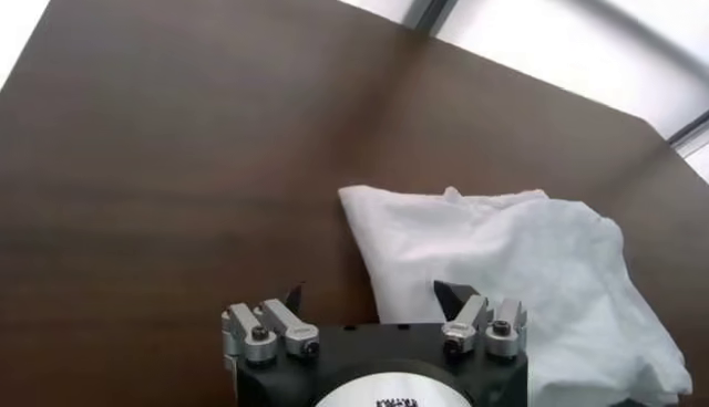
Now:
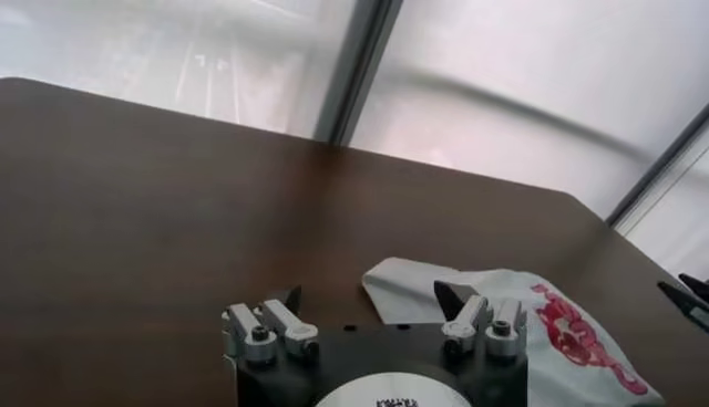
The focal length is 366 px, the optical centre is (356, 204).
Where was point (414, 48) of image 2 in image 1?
out of view
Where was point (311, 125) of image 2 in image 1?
[404, 6]
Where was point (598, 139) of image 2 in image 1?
[693, 55]
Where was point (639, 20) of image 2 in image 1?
out of view
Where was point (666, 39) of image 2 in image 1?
out of view
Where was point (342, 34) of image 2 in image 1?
out of view
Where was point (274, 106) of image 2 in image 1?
out of view
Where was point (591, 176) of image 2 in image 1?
[665, 96]
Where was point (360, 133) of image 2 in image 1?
[450, 21]
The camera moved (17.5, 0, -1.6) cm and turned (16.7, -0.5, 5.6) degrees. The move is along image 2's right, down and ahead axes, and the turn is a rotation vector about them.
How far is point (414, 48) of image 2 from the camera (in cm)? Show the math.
Same point in image 1: out of view, so can't triangulate
Depth: about 82.4 cm
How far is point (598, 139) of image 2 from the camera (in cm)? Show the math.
Same point in image 1: (693, 55)
Lens distortion: small
Without the rotation = (693, 55) rotated by (-16.7, 0.5, -5.6) degrees = (661, 139)
Disparity in x = 661 - 598 = 63 px
Pixels from centre = 661 - 356 = 305 px
Depth = (focal length * move right - pixels from centre * move ahead) / disparity = (366 * 17.5 - 305 * (-1.6)) / 63 = (6405 - (-488)) / 63 = 6893 / 63 = 109.4 cm
